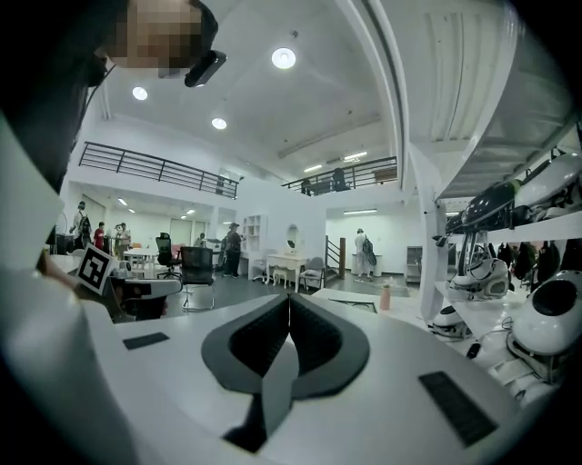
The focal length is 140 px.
**Question:** Checking: how far is the small bottle near column 386, row 297 from my camera right now? Tell me briefly.
**Answer:** About 0.63 m from the camera.

**Question:** Now determine: the point at column 324, row 142 or the point at column 301, row 127, which is farther from the camera? Tell me briefly.
**Answer:** Probably the point at column 324, row 142.

**Question:** Tell me the distance between the point at column 263, row 279 and the point at column 199, row 139. Tell me briefly.
**Answer:** They're about 6.53 m apart.

**Question:** What's the z-distance of the point at column 283, row 267 from the camera? Tell me briefly.
**Answer:** I'd say 3.07 m.

